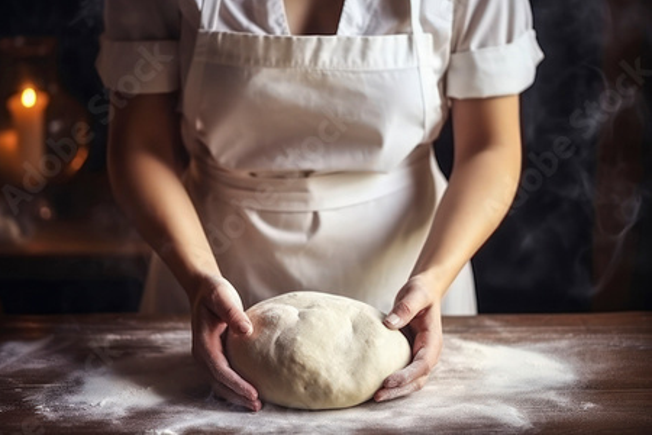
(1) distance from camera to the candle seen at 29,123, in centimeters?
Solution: around 200.6cm
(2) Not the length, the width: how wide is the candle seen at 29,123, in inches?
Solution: around 1.9in
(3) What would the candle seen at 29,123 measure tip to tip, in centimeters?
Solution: around 13.0cm
